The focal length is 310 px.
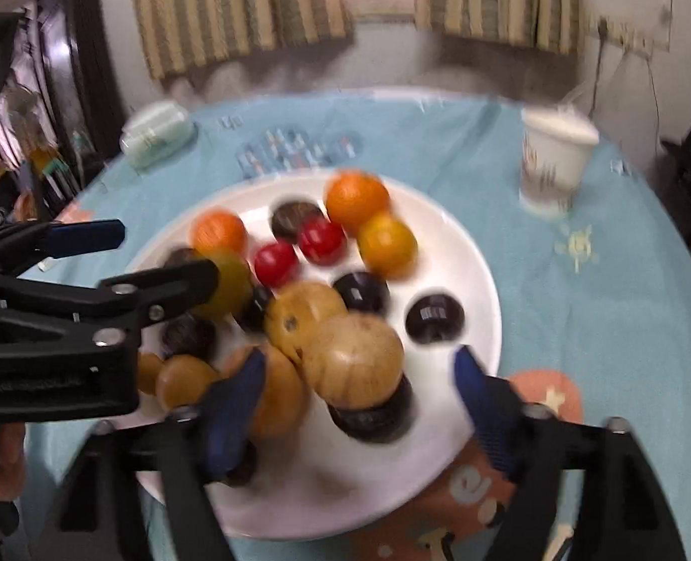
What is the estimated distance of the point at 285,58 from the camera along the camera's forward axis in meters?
0.837

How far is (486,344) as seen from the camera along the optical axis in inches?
5.42

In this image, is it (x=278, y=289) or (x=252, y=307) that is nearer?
(x=252, y=307)

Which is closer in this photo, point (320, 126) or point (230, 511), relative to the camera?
point (230, 511)

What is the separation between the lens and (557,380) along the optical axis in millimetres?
138

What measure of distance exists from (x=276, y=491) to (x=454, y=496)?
86 mm

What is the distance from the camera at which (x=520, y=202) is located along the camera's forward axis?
24.2 cm

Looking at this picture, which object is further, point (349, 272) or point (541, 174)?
point (541, 174)

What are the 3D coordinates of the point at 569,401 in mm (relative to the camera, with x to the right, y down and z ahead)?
(124, 69, 129)

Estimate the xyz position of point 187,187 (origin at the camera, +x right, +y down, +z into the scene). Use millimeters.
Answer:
(-200, -115, 338)

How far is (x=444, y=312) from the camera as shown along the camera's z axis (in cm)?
15.3

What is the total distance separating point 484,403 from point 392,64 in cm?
99.4

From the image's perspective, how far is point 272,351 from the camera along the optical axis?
0.467 ft

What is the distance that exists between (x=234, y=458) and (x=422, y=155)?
0.324 meters

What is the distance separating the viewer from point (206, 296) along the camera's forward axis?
0.375ft

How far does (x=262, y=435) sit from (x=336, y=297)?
0.257ft

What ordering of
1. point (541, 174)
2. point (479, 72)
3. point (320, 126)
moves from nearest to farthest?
point (541, 174) < point (320, 126) < point (479, 72)

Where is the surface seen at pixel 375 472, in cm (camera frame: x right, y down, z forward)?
(1.2, 8.7, 12.0)

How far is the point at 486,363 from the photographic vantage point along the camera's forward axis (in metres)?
0.130

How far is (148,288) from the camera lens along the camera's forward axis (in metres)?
0.085

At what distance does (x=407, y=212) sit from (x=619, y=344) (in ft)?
0.583

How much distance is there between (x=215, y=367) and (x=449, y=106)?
0.440m

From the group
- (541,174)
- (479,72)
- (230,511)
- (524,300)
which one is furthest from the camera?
(479,72)
